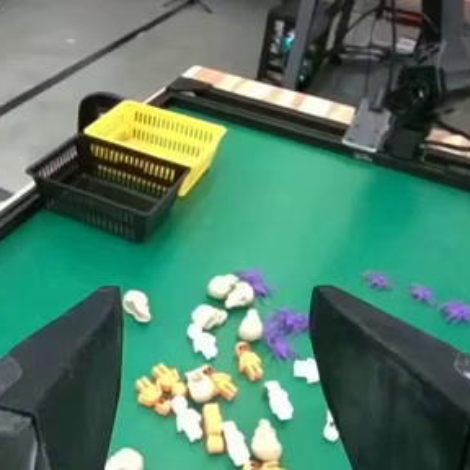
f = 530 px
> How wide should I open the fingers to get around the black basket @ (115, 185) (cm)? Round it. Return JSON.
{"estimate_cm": 16}
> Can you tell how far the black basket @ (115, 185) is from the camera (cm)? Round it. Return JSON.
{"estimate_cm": 64}
